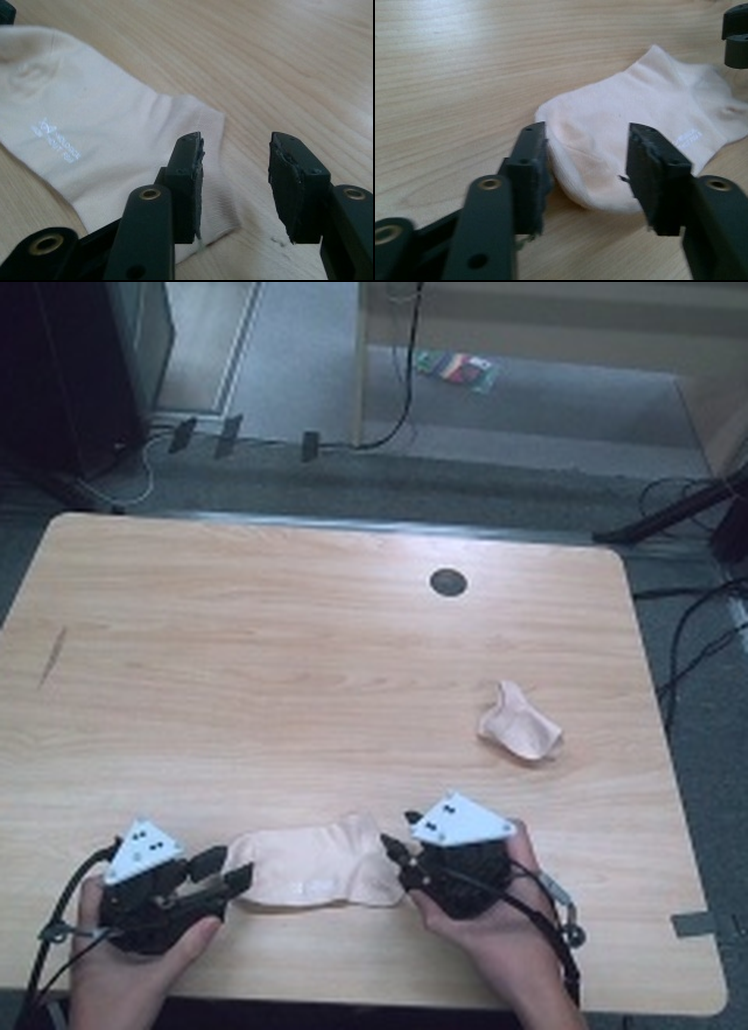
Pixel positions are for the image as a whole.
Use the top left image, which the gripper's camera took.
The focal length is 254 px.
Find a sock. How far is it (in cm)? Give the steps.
Location: (81, 140)
Opposite edges: (73, 208), (137, 79)
Apparent size = √((137 - 73)² + (208 - 79)²) = 144 px
Physical size ≈ 8.8 cm
Distance = focal length · physical size / apparent size = 254 · 8.8 / 144 = 15.5 cm
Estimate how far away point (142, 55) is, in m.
0.185
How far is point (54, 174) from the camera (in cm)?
13.3
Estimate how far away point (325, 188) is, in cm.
7.1
